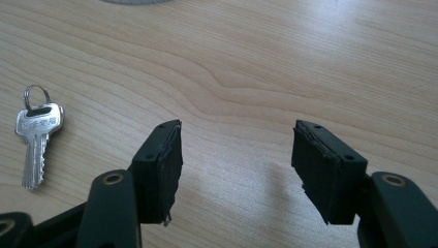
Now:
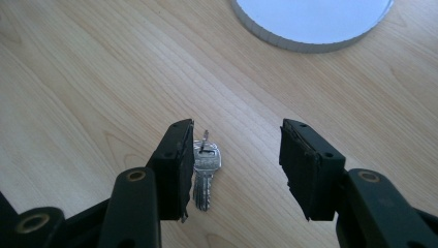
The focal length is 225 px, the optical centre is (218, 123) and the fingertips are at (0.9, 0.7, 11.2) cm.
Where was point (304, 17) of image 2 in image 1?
out of view
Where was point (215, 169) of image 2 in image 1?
[52, 131]
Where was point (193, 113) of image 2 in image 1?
[34, 83]
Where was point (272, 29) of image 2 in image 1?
out of view
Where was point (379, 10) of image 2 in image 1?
out of view
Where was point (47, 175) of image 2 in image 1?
out of view
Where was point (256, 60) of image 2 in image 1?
[110, 19]
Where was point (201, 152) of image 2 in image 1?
[30, 113]
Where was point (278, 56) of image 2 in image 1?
[134, 10]
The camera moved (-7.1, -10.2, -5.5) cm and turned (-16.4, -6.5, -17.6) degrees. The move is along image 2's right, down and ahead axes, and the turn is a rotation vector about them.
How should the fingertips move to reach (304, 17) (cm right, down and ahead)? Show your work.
In image 1: out of view, so can't triangulate
Depth: about 21.6 cm
Right of the camera = (x - centre x) * depth / focal length = (304 - 218) * 21.6 / 225 = 8.3 cm
Down from the camera = (y - centre y) * depth / focal length = (17 - 123) * 21.6 / 225 = -10.2 cm
Offset = (right, down, depth) - fingertips = (8.3, -10.2, 21.6) - (0.9, 0.7, 11.2) = (7.4, -10.9, 10.4) cm
If I closed now, would that point be between the fingertips? no
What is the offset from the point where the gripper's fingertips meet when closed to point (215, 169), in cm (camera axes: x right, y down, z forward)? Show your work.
In image 1: (52, 131)
Lens distortion: small
With the camera's turn undone = (52, 131) rotated by (16.4, 6.5, 17.6) degrees = (95, 21)
Parallax in y = 21 - 169 = -148 px
Pixels from centre = 21 - 123 = -102 px
Depth = (focal length * move down - pixels from centre * move ahead) / parallax = (225 * (-10.2) - (-102) * (-5.5)) / (-148) = (-2295 - 561) / (-148) = -2856 / (-148) = 19.3 cm
Right of the camera = (x - centre x) * depth / focal length = (215 - 218) * 19.3 / 225 = -0.3 cm
Down from the camera = (y - centre y) * depth / focal length = (169 - 123) * 19.3 / 225 = 3.9 cm
Offset = (right, down, depth) - fingertips = (-0.3, 3.9, 19.3) - (0.9, 0.7, 11.2) = (-1.2, 3.2, 8.1) cm
If I closed now, would that point be between the fingertips? no
